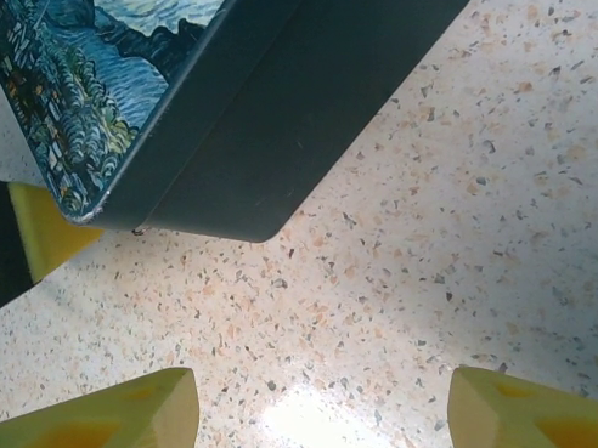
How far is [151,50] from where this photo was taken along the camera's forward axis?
114 millimetres

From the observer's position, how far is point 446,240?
0.467 ft

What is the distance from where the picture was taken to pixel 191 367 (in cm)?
19.7

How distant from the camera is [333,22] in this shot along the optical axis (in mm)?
121

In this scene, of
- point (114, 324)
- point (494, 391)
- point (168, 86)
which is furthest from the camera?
point (114, 324)

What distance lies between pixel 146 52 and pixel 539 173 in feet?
0.35

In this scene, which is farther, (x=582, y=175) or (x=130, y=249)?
(x=130, y=249)

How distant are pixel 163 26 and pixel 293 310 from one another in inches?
4.02

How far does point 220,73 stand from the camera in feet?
0.36

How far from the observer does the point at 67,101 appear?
0.440 feet

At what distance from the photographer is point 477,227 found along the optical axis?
0.14 meters

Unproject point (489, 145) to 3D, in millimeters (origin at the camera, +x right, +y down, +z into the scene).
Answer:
(56, -23, 138)

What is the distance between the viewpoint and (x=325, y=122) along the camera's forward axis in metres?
0.15

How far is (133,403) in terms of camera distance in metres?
0.08

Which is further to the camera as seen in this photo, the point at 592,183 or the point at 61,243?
the point at 61,243

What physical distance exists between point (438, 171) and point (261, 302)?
80 mm

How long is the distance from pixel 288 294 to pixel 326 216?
3.1cm

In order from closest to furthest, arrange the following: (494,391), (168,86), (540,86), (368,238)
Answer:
1. (494,391)
2. (168,86)
3. (540,86)
4. (368,238)

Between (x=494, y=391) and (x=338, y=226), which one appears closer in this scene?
(x=494, y=391)

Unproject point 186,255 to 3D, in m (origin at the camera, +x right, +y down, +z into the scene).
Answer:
(-0.048, 0.014, 0.207)

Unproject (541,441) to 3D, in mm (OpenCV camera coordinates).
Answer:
(33, 30, 63)

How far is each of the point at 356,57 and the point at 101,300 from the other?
17.5 centimetres
